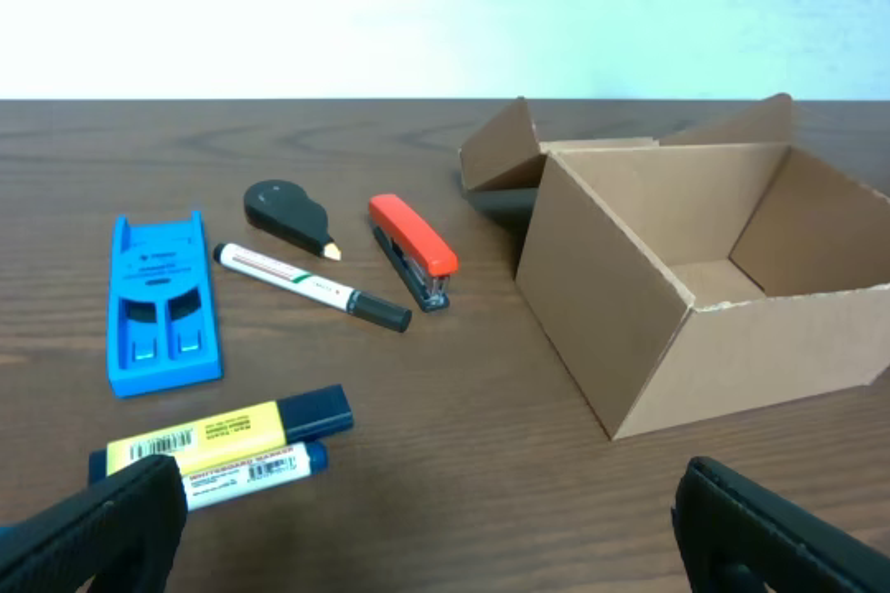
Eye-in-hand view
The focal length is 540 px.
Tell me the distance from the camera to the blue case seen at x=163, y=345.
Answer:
Around 27.8 cm.
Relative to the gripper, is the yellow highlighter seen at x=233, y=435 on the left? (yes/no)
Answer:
Yes.
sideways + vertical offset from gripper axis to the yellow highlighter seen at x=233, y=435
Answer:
You'd move 8.8 cm to the left and 9.3 cm down.
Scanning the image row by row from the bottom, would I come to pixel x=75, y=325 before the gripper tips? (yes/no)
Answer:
No.
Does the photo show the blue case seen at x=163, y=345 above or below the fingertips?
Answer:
In the photo, the blue case seen at x=163, y=345 is above the fingertips.
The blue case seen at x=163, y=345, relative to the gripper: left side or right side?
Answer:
Left, that's it.
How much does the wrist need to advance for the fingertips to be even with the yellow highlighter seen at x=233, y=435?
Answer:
The yellow highlighter seen at x=233, y=435: 12.1 cm.
